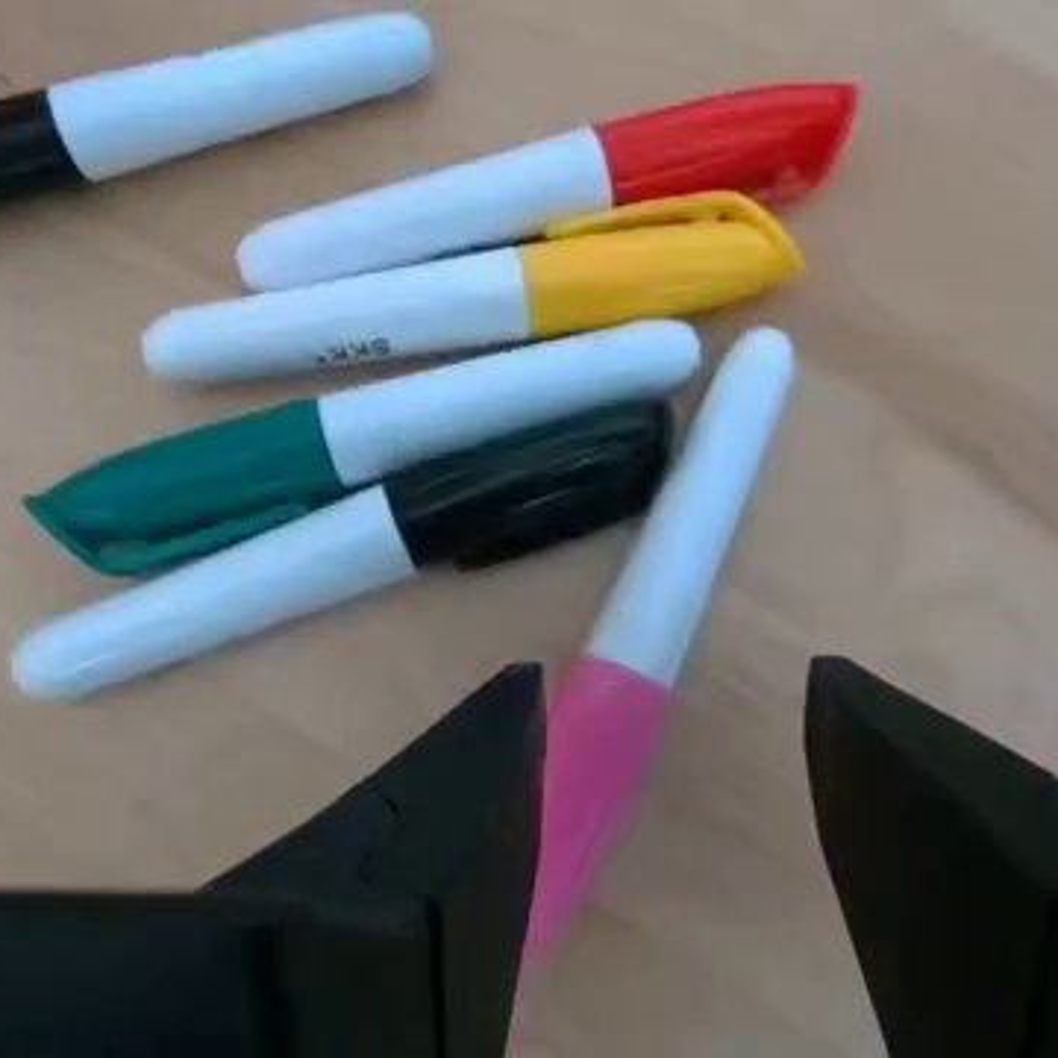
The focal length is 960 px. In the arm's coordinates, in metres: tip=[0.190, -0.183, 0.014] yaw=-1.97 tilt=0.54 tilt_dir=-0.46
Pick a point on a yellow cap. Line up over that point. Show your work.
Yellow cap: pixel (671, 254)
Going straight down, the gripper lands at: (656, 697)
Gap right in the image ≈ 0.003 m
Gap up in the image ≈ 0.060 m
Image right, in the arm's axes = (cos(yaw), sin(yaw)) = (cos(-1.97), sin(-1.97)) = (-0.389, -0.921)
Image up, in the arm's axes = (-sin(yaw), cos(yaw)) = (0.921, -0.389)
Move = gap right * image right + gap up * image up = 0.003 * (-0.389, -0.921) + 0.060 * (0.921, -0.389) = (0.054, -0.026) m
Target = tip + move = (0.190, -0.183) + (0.054, -0.026) = (0.244, -0.209) m
Distance to move = sqrt(0.054^2 + (-0.026)^2) = 0.060 m
Lined up to begin with (within 0.02 m)? 0.060 >= 0.02, so no
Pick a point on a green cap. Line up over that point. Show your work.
Green cap: pixel (207, 486)
Going straight down, the gripper lands at: (656, 697)
Gap right in the image ≈ -0.057 m
Gap up in the image ≈ 0.026 m
Image right, in the arm's axes = (cos(yaw), sin(yaw)) = (cos(-1.97), sin(-1.97)) = (-0.389, -0.921)
Image up, in the arm's axes = (-sin(yaw), cos(yaw)) = (0.921, -0.389)
Move = gap right * image right + gap up * image up = -0.057 * (-0.389, -0.921) + 0.026 * (0.921, -0.389) = (0.046, 0.042) m
Target = tip + move = (0.190, -0.183) + (0.046, 0.042) = (0.236, -0.141) m
Distance to move = sqrt(0.046^2 + 0.042^2) = 0.062 m
Lined up to begin with (within 0.02 m)? 0.062 >= 0.02, so no
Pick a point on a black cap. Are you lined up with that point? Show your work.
Black cap: pixel (495, 501)
Going straight down, the gripper lands at: (656, 697)
Gap right in the image ≈ -0.020 m
Gap up in the image ≈ 0.025 m
Image right, in the arm's axes = (cos(yaw), sin(yaw)) = (cos(-1.97), sin(-1.97)) = (-0.389, -0.921)
Image up, in the arm's axes = (-sin(yaw), cos(yaw)) = (0.921, -0.389)
Move = gap right * image right + gap up * image up = -0.020 * (-0.389, -0.921) + 0.025 * (0.921, -0.389) = (0.031, 0.009) m
Target = tip + move = (0.190, -0.183) + (0.031, 0.009) = (0.221, -0.174) m
Distance to move = sqrt(0.031^2 + 0.009^2) = 0.032 m
Lined up (within 0.02 m)? 0.032 >= 0.02, so no
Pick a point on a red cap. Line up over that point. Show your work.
Red cap: pixel (750, 142)
Going straight down, the gripper lands at: (656, 697)
Gap right in the image ≈ 0.014 m
Gap up in the image ≈ 0.077 m
Image right, in the arm's axes = (cos(yaw), sin(yaw)) = (cos(-1.97), sin(-1.97)) = (-0.389, -0.921)
Image up, in the arm's axes = (-sin(yaw), cos(yaw)) = (0.921, -0.389)
Move = gap right * image right + gap up * image up = 0.014 * (-0.389, -0.921) + 0.077 * (0.921, -0.389) = (0.065, -0.043) m
Target = tip + move = (0.190, -0.183) + (0.065, -0.043) = (0.255, -0.226) m
Distance to move = sqrt(0.065^2 + (-0.043)^2) = 0.078 m
Lined up to begin with (within 0.02 m)? 0.078 >= 0.02, so no
